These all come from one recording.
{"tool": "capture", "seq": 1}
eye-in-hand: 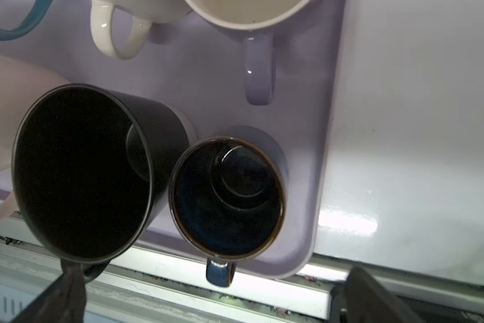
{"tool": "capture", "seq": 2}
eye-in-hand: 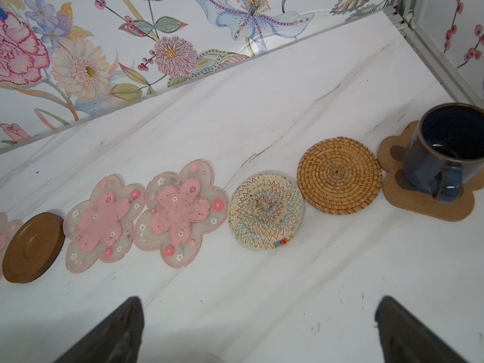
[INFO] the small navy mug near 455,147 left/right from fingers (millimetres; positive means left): -215
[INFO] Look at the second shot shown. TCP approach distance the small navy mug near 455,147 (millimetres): 174
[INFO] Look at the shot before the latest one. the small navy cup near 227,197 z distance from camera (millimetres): 221
